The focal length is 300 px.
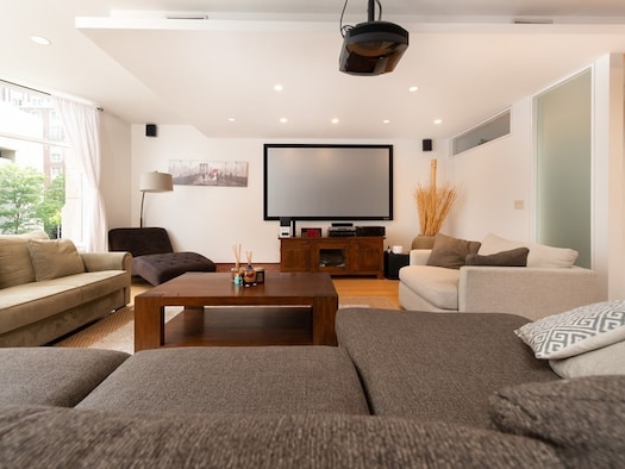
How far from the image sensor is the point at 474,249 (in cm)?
310

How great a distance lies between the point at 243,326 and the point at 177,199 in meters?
3.90

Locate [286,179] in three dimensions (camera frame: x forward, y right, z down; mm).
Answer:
(5247, -463, -977)

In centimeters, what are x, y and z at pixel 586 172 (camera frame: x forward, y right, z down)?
(279, 257, -59)

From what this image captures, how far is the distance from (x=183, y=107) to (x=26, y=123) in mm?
2071

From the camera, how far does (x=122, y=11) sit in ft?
7.75

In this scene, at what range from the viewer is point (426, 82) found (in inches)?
121

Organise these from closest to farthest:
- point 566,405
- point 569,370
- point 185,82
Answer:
point 566,405
point 569,370
point 185,82

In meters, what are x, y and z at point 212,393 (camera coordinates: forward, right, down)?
(0.79, -0.27, 0.42)

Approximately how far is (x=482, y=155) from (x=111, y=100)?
17.6ft

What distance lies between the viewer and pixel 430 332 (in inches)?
48.4

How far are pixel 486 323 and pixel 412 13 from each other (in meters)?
2.39

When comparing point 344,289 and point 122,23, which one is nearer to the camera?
point 122,23

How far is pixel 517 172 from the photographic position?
12.1ft

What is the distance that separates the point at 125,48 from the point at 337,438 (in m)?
3.18

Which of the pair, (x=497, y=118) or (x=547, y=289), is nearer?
(x=547, y=289)

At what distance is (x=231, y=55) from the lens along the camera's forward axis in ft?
8.42

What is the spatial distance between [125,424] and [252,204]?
506 centimetres

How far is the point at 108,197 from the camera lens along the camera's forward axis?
4826 mm

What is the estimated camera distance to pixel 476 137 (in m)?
4.61

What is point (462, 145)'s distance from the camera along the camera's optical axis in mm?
4988

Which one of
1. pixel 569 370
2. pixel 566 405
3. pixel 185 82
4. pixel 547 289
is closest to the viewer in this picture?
pixel 566 405

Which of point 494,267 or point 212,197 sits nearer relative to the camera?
point 494,267
